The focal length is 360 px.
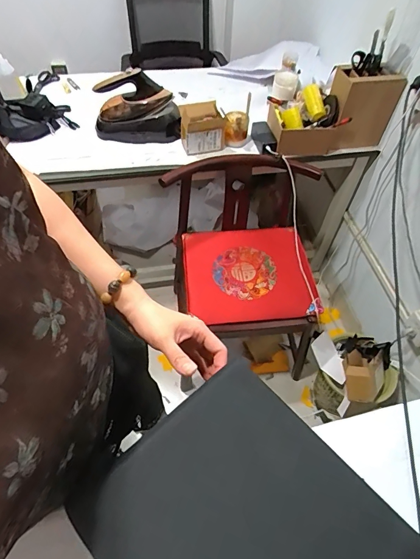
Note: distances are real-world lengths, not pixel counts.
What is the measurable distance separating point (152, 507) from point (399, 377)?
1181 mm

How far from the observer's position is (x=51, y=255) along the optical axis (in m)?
0.266

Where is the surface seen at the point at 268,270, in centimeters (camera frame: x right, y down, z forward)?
(20.4, -3.3, 125.5)

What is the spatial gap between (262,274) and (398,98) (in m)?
0.672

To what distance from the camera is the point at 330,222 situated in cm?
159.6

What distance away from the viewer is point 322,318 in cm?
161.8

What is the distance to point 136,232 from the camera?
1902mm

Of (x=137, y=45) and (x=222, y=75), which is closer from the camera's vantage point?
(x=222, y=75)

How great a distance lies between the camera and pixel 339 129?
113.9cm

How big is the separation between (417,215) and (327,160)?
0.500 metres

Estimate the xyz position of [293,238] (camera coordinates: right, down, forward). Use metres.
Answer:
(0.301, -0.148, 1.283)

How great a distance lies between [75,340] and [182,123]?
1034 millimetres

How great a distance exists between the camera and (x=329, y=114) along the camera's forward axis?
3.607ft

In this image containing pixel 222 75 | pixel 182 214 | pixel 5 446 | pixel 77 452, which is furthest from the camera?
pixel 222 75

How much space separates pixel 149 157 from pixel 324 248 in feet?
3.042

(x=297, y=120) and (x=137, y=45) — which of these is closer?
(x=297, y=120)

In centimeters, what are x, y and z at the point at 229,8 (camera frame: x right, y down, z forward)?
(11.3, -155.9, 204.6)

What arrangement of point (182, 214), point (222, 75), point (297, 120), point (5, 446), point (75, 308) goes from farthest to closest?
1. point (222, 75)
2. point (182, 214)
3. point (297, 120)
4. point (75, 308)
5. point (5, 446)

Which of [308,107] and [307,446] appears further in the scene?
[308,107]

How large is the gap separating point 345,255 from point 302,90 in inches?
26.09

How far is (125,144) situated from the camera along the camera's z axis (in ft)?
4.170

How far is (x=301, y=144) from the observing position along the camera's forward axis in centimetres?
117.9

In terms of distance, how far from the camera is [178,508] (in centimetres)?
31.9
